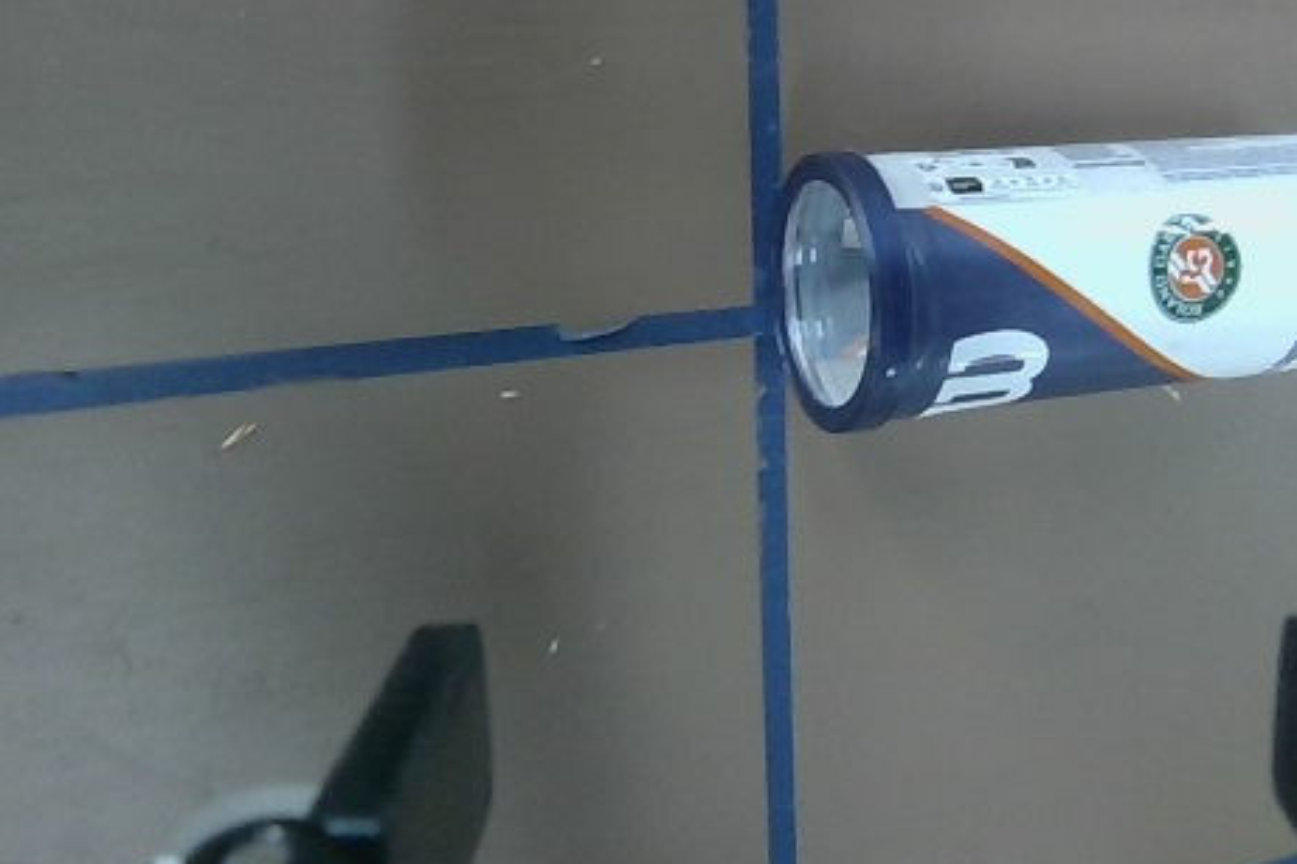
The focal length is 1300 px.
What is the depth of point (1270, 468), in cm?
47.0
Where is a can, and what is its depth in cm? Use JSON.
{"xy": [966, 277], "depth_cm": 32.9}
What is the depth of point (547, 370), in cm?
36.9
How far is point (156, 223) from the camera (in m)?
0.328
